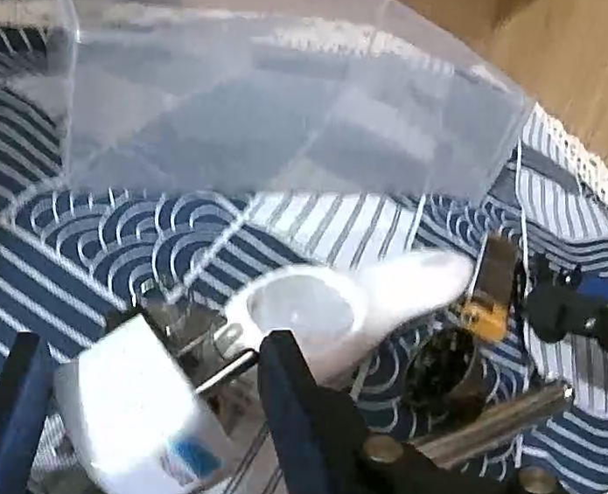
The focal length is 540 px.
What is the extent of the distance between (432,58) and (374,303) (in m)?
0.24

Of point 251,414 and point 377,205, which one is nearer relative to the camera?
point 251,414

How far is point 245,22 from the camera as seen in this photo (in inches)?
15.05

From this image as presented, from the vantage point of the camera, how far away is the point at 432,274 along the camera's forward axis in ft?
0.71

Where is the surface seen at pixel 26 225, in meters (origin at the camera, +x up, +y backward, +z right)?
(0.008, -0.184, -0.104)

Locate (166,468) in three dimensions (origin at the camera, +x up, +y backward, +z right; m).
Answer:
(-0.046, -0.103, -0.026)

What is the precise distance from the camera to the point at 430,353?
7.70 inches

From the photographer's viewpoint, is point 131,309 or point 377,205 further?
point 377,205

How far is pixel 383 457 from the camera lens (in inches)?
3.22

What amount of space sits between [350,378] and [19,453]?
12.8 centimetres

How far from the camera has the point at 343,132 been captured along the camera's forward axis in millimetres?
246

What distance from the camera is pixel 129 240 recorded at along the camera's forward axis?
199 mm

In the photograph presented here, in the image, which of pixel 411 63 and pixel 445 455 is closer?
pixel 445 455

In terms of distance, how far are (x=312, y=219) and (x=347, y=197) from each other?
3.3cm

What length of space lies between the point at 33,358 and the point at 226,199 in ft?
0.49

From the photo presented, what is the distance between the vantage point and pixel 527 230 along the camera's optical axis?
0.33 metres

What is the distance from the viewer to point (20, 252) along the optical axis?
0.17 meters
